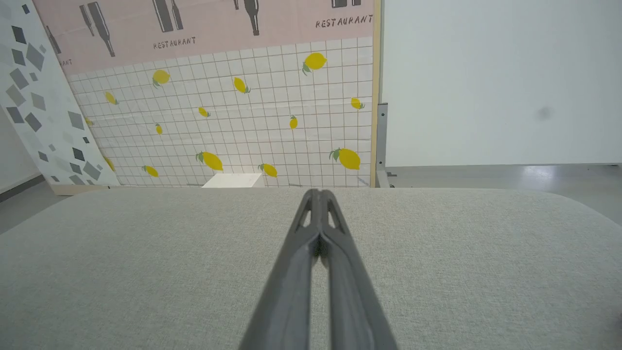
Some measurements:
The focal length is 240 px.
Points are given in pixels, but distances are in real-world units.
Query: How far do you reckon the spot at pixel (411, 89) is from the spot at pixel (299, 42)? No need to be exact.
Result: 46 centimeters.
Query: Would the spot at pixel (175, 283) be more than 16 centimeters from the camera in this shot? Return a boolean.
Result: True
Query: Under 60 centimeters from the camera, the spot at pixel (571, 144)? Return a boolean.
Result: False
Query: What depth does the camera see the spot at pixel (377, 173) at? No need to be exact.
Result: 100 centimeters.
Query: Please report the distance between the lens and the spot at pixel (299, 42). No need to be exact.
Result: 76 centimeters.
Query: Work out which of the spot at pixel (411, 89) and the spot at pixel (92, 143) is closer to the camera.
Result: The spot at pixel (411, 89).
